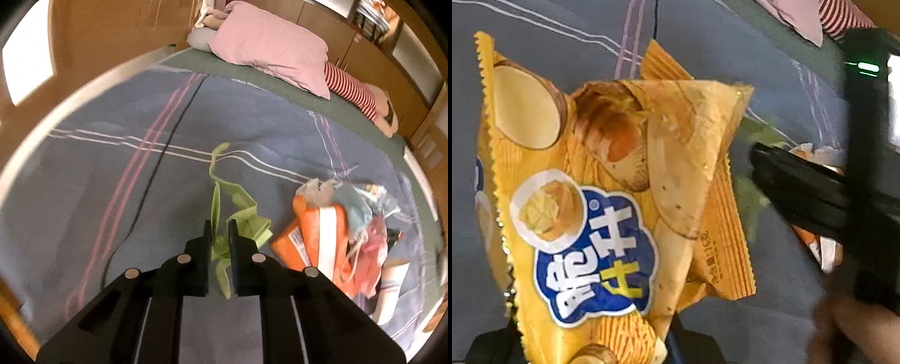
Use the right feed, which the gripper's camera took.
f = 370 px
Measure how far the yellow chip bag at (x=608, y=213) and point (x=875, y=244) are from each other.
Roughly 0.096 m in a straight line.
Which is nearer in depth, point (x=793, y=290) or the yellow chip bag at (x=608, y=213)?
The yellow chip bag at (x=608, y=213).
Which one is closer to the lens, point (x=569, y=84) or point (x=875, y=244), in this image?
Going with point (x=875, y=244).
